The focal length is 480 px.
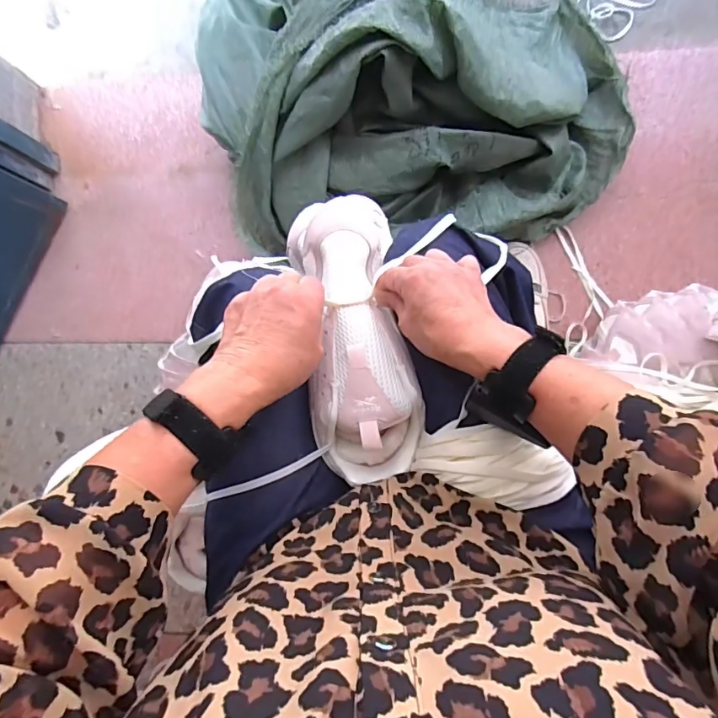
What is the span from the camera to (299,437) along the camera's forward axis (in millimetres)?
423

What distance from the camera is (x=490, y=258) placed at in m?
0.446

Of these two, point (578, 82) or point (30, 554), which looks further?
point (578, 82)

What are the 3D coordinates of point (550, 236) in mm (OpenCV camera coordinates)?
(334, -213, 832)

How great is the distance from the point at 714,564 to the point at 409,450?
245mm

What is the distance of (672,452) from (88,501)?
29.8 cm

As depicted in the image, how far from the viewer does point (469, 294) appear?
36.0cm

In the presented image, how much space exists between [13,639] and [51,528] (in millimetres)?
47

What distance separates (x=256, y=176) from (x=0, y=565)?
638mm

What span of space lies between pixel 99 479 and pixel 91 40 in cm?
108.6

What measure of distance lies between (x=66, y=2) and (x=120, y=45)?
18.9cm

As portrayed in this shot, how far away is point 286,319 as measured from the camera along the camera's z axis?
0.332 m

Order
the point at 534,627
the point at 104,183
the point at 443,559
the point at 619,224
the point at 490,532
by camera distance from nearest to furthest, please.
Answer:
the point at 534,627, the point at 443,559, the point at 490,532, the point at 619,224, the point at 104,183

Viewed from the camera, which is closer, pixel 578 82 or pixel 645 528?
pixel 645 528

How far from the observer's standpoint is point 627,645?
0.211m

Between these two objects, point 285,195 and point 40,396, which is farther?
point 40,396

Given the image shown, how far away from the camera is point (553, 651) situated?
20.4 centimetres

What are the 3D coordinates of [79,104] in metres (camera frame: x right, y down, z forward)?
(-0.542, -0.493, 0.928)

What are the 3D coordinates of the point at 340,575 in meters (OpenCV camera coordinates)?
(-0.013, 0.144, 0.319)

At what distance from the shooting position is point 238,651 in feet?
0.755

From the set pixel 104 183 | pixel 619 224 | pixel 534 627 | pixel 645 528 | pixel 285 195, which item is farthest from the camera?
pixel 104 183

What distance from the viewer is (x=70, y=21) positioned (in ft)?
3.246

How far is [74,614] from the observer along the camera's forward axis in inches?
8.88
